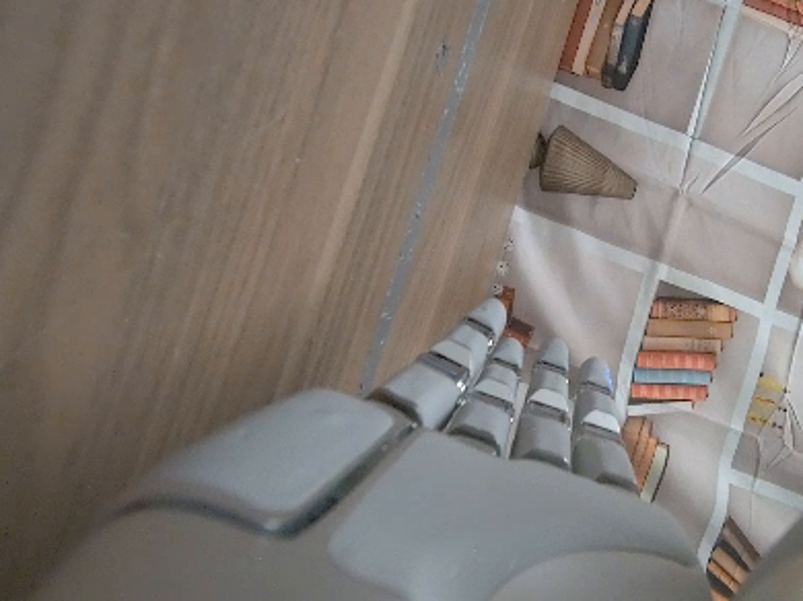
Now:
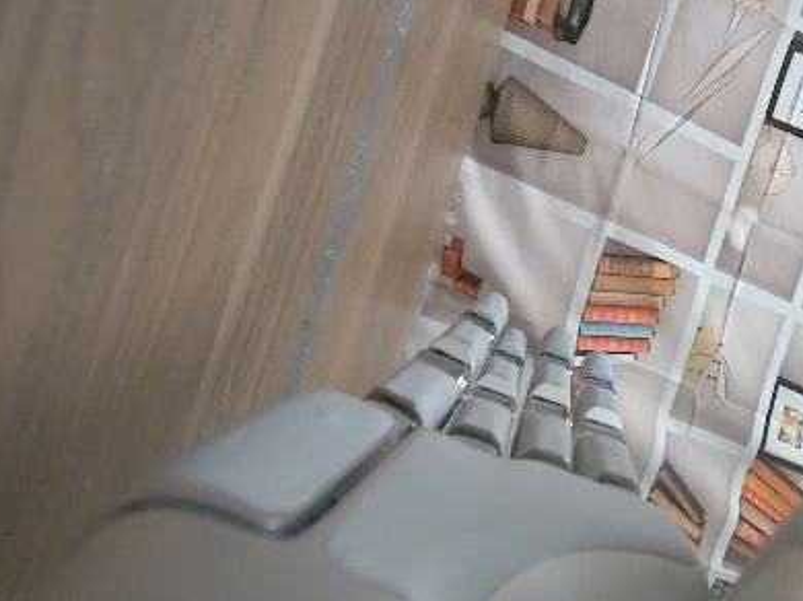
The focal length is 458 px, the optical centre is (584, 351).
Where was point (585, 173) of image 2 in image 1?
[636, 217]
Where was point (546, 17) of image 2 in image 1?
[595, 66]
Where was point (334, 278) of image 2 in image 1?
[389, 340]
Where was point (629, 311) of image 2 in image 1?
[684, 357]
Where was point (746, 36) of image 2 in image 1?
[801, 69]
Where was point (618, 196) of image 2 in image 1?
[671, 238]
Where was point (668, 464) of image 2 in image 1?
[731, 521]
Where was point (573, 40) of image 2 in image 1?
[622, 86]
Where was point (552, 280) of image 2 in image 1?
[604, 326]
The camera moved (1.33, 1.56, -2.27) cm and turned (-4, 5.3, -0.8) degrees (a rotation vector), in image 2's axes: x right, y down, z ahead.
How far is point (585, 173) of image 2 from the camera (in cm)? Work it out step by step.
Match in image 1: (636, 217)
Lens distortion: small, but non-square pixels can throw off triangulation
Depth by eye ≈ 58.2 cm
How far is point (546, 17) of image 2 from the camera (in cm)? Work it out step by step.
Match in image 1: (595, 66)
Lens distortion: small, but non-square pixels can throw off triangulation
Depth by eye ≈ 56.0 cm
